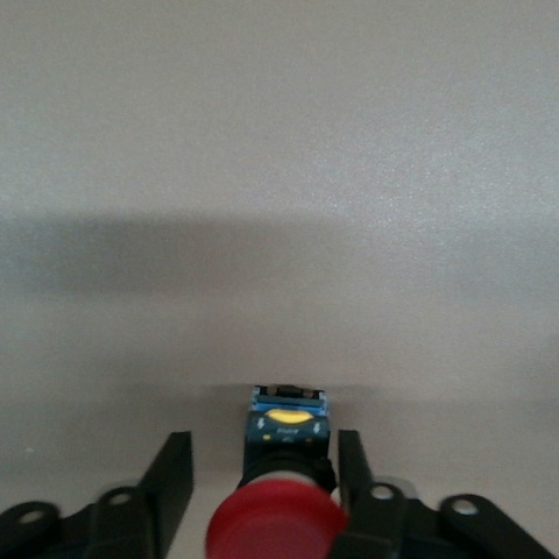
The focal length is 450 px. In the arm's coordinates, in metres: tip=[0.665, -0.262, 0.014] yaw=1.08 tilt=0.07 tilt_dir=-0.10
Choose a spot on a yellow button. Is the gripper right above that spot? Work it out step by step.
Yellow button: pixel (283, 416)
Going straight down, the gripper lands at: (265, 455)
Gap right in the image ≈ 0.006 m
Gap up in the image ≈ 0.011 m
Image right, in the arm's axes = (cos(yaw), sin(yaw)) = (cos(1.08), sin(1.08)) = (0.471, 0.882)
Image up, in the arm's axes = (-sin(yaw), cos(yaw)) = (-0.882, 0.471)
Move = gap right · image right + gap up · image up = 0.006 · (0.471, 0.882) + 0.011 · (-0.882, 0.471) = (-0.007, 0.010) m
Goal = tip + move = (0.665, -0.262) + (-0.007, 0.010) = (0.658, -0.252) m
Length of the move = √((-0.007)² + 0.010²) = 0.012 m
Lined up (within 0.02 m)? 0.012 < 0.02, so yes
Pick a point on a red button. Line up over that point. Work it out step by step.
Red button: pixel (273, 518)
Going straight down, the gripper lands at: (265, 455)
Gap right in the image ≈ 0.004 m
Gap up in the image ≈ 0.005 m (measured in the arm's xy plane; from this camera angle, the point appears below the landing spot)
Image right, in the arm's axes = (cos(yaw), sin(yaw)) = (cos(1.08), sin(1.08)) = (0.471, 0.882)
Image up, in the arm's axes = (-sin(yaw), cos(yaw)) = (-0.882, 0.471)
Move = gap right · image right + gap up · image up = 0.004 · (0.471, 0.882) + 0.005 · (-0.882, 0.471) = (-0.003, 0.006) m
Goal = tip + move = (0.665, -0.262) + (-0.003, 0.006) = (0.662, -0.256) m
Length of the move = √((-0.003)² + 0.006²) = 0.007 m
Lined up before moving (within 0.02 m)? 0.007 < 0.02, so yes
